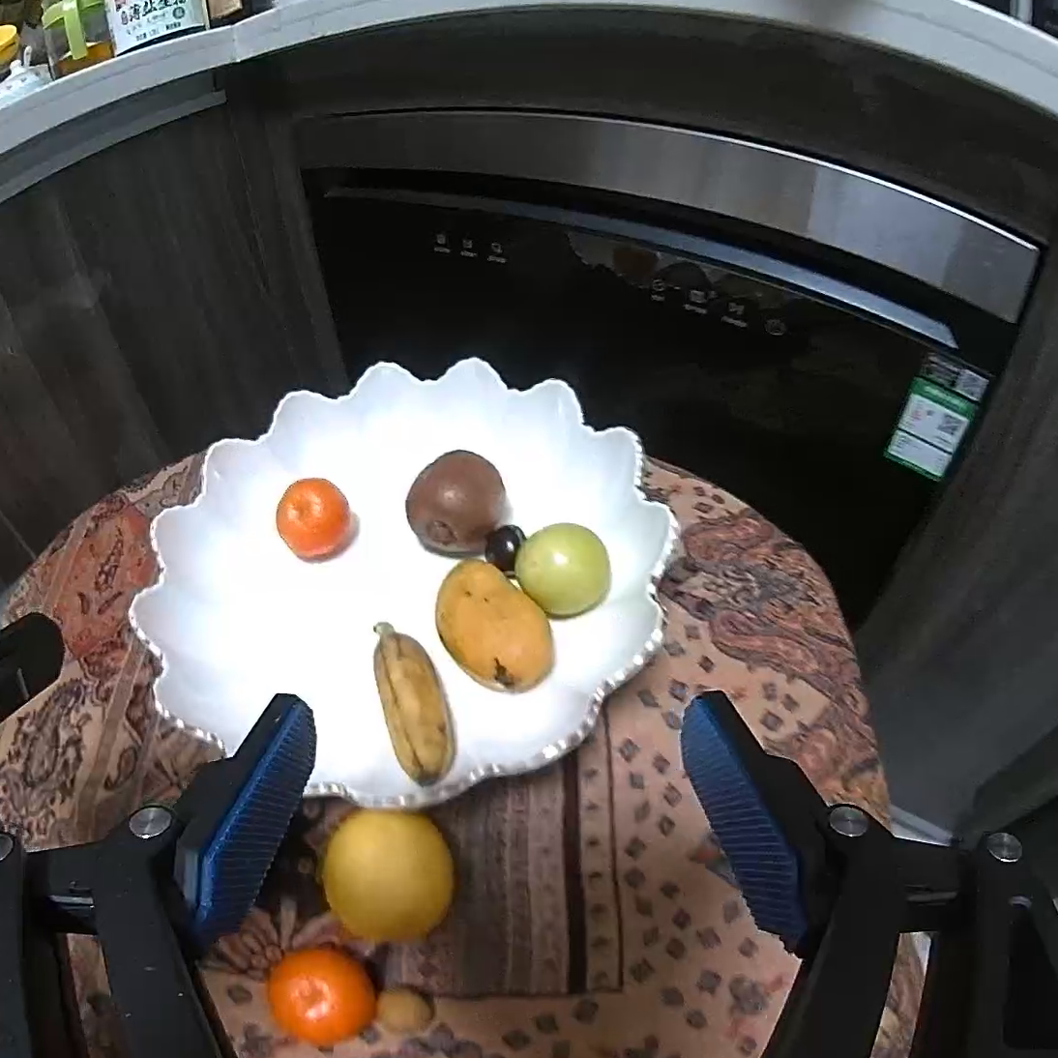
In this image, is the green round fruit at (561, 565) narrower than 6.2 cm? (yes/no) Yes.
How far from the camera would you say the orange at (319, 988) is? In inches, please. ~7 in.
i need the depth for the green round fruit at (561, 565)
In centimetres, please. ~29 cm.
